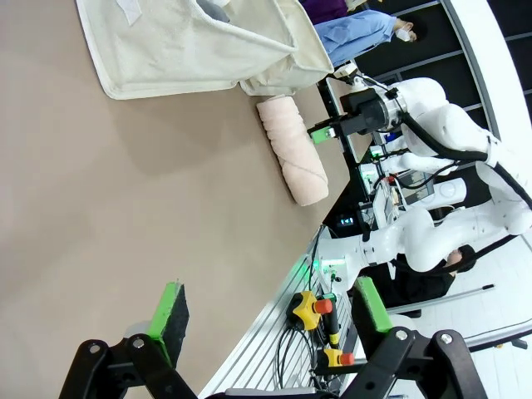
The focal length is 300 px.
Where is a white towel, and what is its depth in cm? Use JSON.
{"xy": [302, 166], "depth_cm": 55.0}
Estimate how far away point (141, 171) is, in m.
0.294
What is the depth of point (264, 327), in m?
0.651
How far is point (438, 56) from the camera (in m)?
3.527
